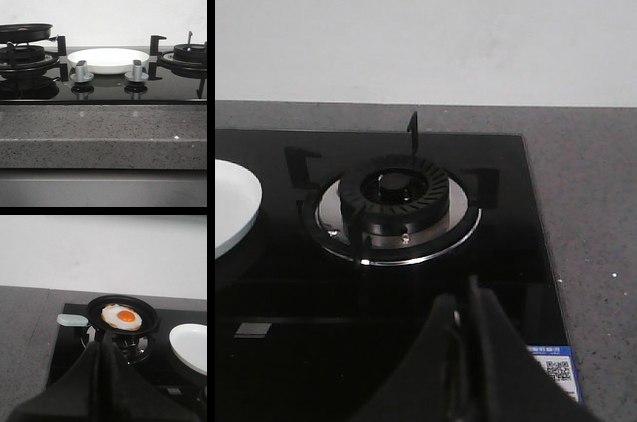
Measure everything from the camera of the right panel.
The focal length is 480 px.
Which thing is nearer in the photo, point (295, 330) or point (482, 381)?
point (482, 381)

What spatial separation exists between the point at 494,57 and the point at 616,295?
39.6 centimetres

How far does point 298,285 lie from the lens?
41.5 cm

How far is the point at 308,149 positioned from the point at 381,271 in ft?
0.786

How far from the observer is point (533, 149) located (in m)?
0.600

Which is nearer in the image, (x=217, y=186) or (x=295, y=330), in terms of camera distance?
(x=295, y=330)

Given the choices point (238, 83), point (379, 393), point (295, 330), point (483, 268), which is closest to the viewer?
point (379, 393)

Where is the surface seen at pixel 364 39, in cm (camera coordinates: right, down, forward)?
(-8.4, -23.5, 66.2)

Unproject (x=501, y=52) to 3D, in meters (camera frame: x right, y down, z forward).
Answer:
(0.106, -0.222, 0.663)

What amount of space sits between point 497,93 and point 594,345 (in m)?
0.435

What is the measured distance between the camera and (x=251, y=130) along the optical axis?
25.03 inches

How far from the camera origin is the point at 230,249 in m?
0.452

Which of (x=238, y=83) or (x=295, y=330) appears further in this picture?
(x=238, y=83)

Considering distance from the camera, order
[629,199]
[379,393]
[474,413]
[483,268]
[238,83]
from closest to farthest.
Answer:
1. [379,393]
2. [474,413]
3. [483,268]
4. [629,199]
5. [238,83]

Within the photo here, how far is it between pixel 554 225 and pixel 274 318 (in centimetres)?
27.4

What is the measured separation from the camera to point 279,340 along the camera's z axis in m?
0.371

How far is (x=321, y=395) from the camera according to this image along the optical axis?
1.100 feet

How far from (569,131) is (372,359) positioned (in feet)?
1.391

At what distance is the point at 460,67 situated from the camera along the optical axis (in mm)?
679

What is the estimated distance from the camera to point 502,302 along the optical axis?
0.393m

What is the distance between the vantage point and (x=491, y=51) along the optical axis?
662 mm

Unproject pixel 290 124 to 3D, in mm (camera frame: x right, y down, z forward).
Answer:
(-180, -116, 656)

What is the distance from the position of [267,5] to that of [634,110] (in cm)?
52.7
